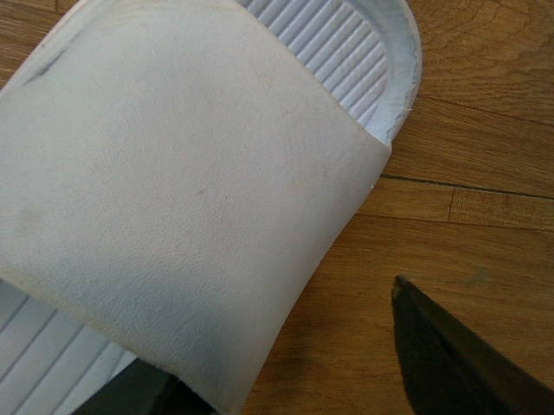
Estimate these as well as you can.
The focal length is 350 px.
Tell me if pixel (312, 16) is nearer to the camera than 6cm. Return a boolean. False
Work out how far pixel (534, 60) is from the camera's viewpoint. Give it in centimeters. 16.4cm
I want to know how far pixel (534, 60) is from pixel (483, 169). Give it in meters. 0.057m
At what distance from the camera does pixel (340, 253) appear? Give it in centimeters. 15.2cm
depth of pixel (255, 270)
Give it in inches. 3.1in
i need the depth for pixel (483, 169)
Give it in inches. 6.5in
